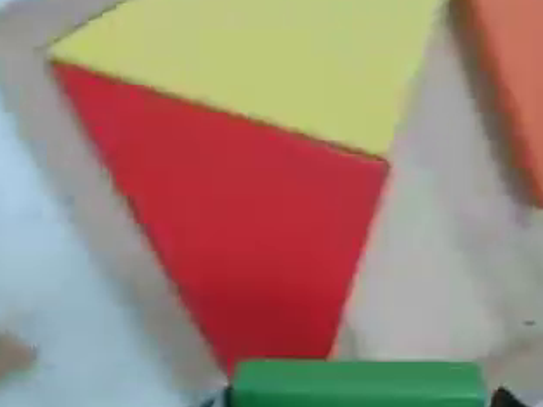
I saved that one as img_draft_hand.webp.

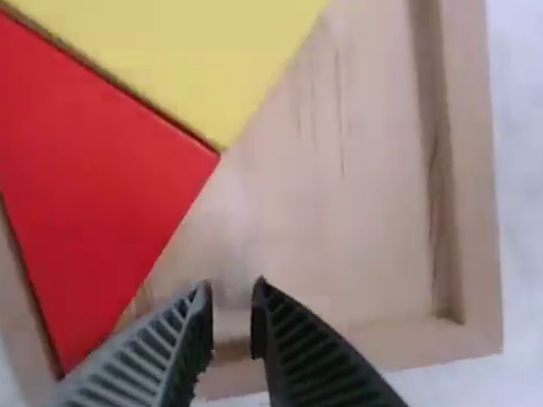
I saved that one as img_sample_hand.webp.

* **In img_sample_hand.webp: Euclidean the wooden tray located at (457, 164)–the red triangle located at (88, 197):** 0.085 m.
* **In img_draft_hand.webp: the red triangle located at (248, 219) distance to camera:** 0.156 m.
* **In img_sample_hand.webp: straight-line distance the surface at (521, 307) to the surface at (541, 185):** 0.032 m.
